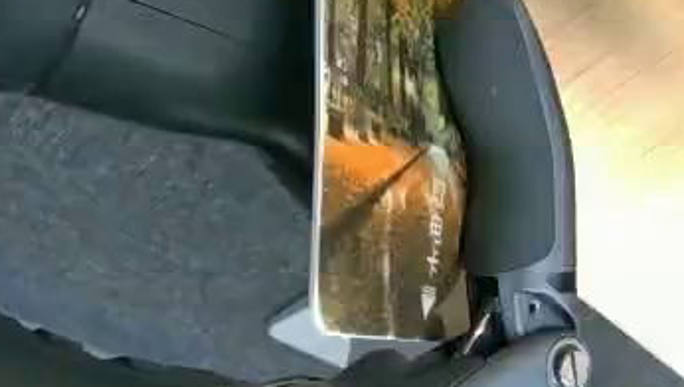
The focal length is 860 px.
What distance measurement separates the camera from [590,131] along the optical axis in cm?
22.7

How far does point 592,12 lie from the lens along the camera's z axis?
0.199 metres

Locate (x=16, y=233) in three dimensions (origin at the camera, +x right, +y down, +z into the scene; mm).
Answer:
(-465, 60, 1339)

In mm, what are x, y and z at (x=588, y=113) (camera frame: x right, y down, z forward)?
(66, -22, 222)

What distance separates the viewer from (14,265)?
1.388m

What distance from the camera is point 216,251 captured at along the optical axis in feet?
4.540

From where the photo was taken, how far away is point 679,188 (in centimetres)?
24.4

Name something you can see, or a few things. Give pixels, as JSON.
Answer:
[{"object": "card", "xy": [406, 32]}]

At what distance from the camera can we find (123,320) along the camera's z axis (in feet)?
4.934

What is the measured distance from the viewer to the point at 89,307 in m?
1.474

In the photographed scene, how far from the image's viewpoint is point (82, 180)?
49.70 inches
